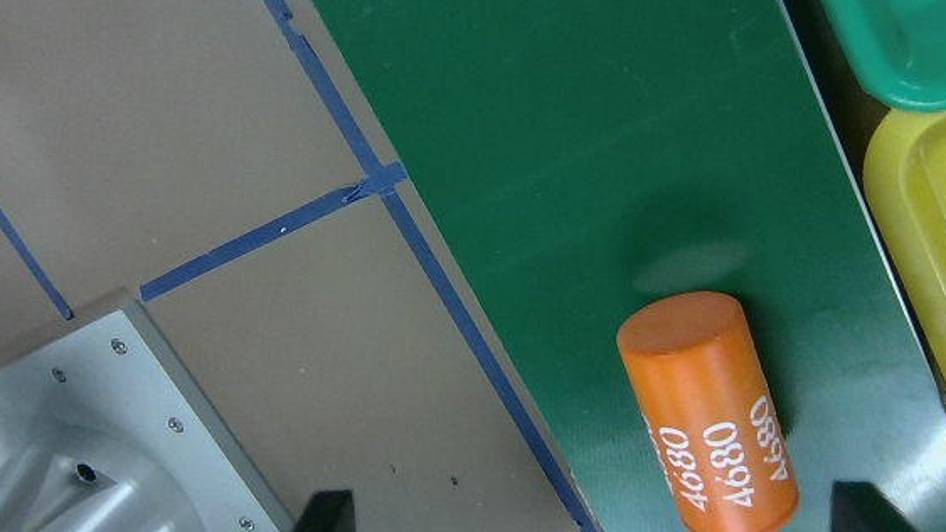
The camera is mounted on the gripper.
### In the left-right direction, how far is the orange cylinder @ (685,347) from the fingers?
4.0 centimetres to the right

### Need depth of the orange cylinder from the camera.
Around 26.2 centimetres

